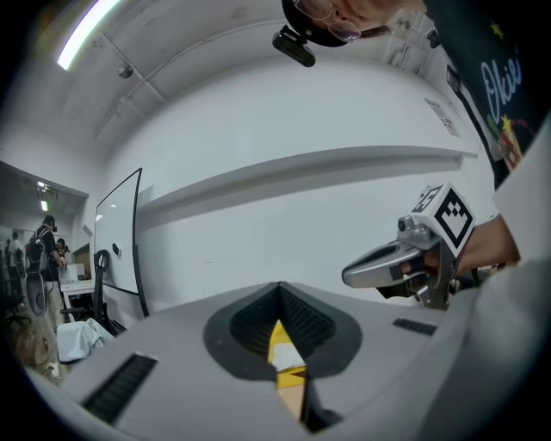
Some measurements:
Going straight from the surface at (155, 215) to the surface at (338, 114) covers 1.624 m.
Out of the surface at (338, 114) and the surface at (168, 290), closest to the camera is the surface at (338, 114).
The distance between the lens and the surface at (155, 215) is 0.904 m.
